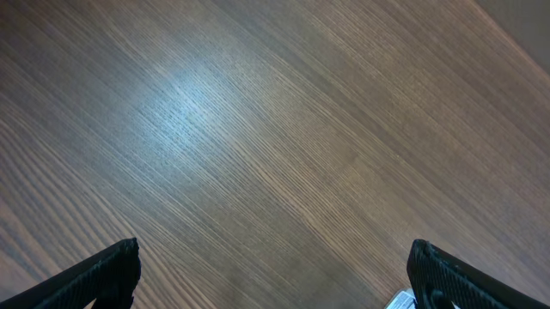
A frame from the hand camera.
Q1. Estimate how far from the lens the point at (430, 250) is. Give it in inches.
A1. 3.3

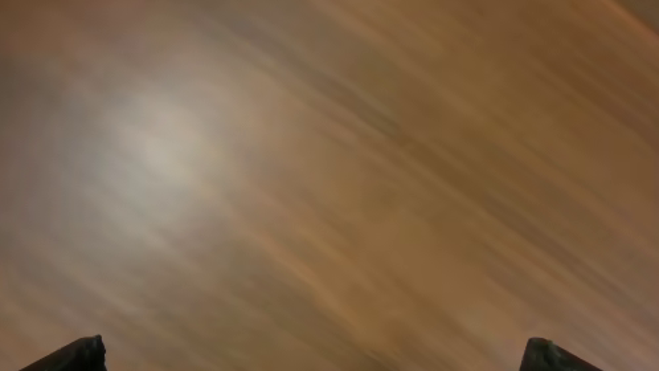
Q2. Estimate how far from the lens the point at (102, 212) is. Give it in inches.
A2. 11.2

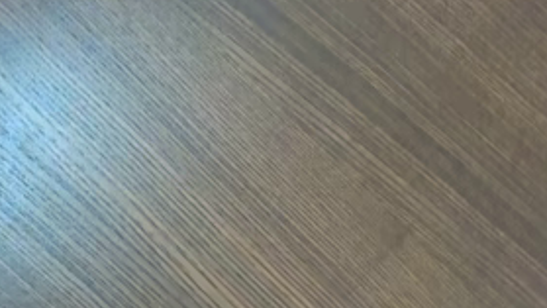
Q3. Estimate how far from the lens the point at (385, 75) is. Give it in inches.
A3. 13.6

